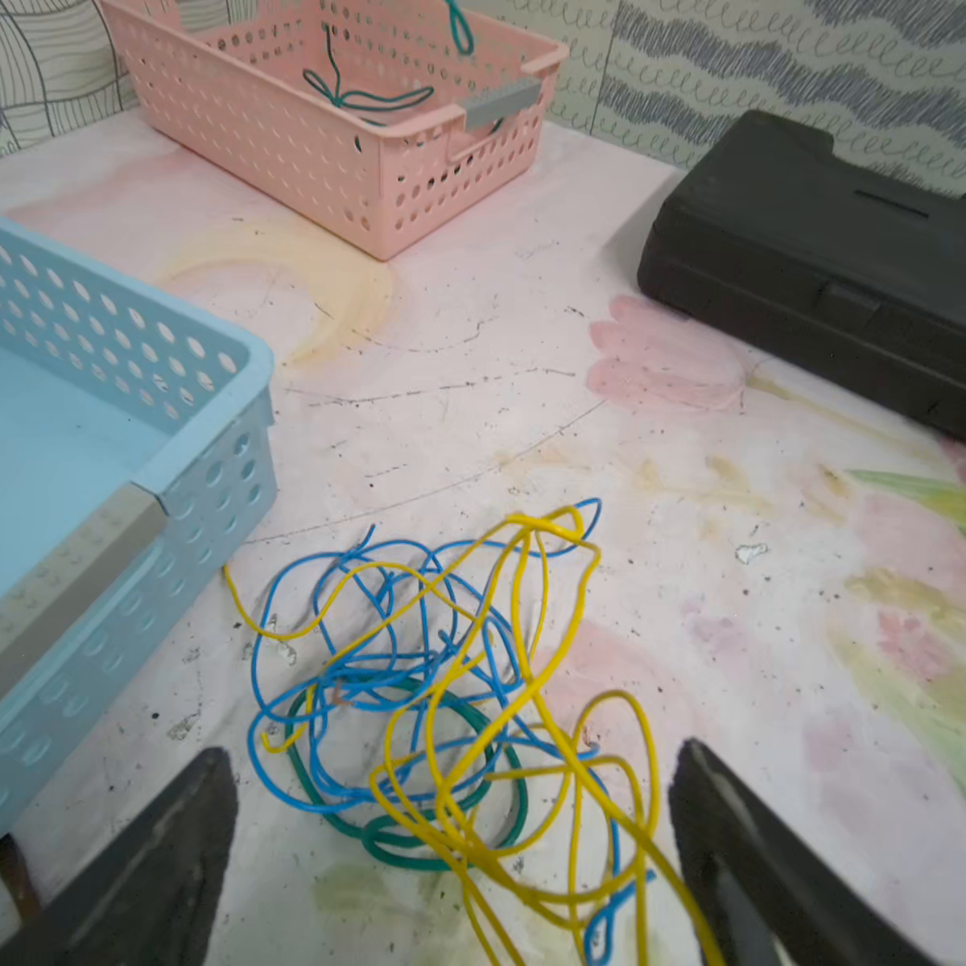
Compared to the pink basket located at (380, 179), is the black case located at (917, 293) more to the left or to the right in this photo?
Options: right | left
right
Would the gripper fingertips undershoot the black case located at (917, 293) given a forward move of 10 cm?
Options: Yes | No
Yes
